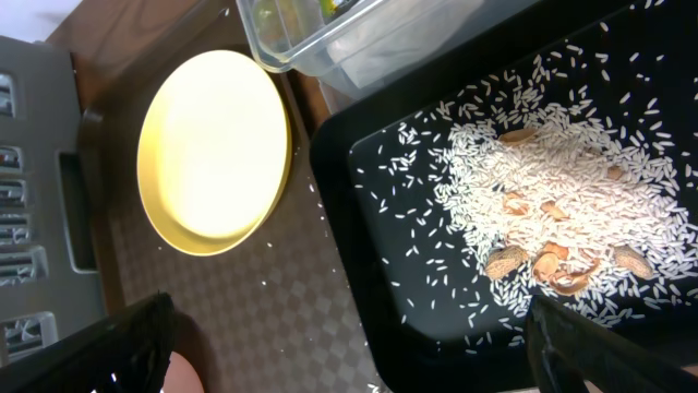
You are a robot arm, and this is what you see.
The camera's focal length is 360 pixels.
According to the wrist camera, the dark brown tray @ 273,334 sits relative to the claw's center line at 15.8 cm down.
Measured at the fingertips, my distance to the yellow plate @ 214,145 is 27.9 cm.
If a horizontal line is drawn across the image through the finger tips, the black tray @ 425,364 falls below it.
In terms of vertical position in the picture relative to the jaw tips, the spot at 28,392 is further down.
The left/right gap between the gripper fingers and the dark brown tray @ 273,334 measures 6.2 cm to the left.
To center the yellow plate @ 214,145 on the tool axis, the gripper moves 12.5 cm to the left and 2.4 cm down.
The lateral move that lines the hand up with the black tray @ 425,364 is 5.3 cm to the right.
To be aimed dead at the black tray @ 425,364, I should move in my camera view down.
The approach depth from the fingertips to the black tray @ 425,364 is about 9.7 cm.
